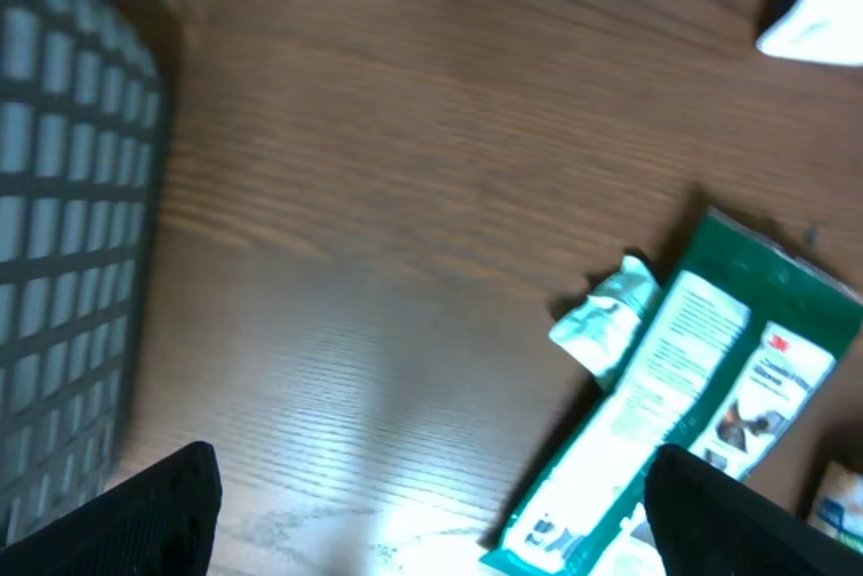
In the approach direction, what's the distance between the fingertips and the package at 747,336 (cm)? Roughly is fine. About 22 centimetres.
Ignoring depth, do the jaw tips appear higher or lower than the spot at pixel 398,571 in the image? Higher.
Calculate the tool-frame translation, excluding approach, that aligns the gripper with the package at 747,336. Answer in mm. Right: 211 millimetres, down: 105 millimetres.
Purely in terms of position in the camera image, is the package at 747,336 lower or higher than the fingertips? Higher.
